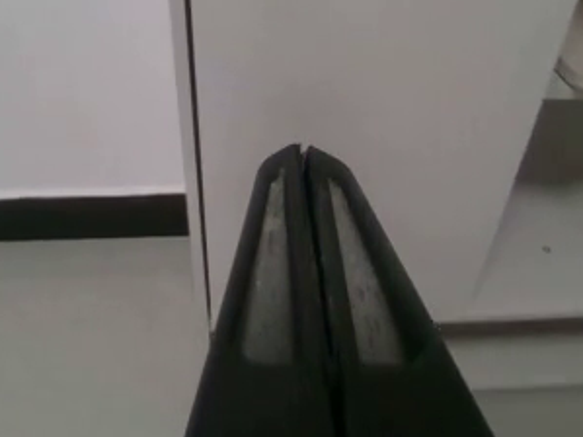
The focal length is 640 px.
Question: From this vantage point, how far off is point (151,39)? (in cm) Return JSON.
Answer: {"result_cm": 63.8}

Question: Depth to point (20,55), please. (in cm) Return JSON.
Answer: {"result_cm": 63.3}

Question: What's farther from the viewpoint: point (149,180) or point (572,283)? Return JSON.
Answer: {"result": "point (149,180)"}

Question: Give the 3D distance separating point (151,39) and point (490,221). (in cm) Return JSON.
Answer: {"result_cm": 37.2}

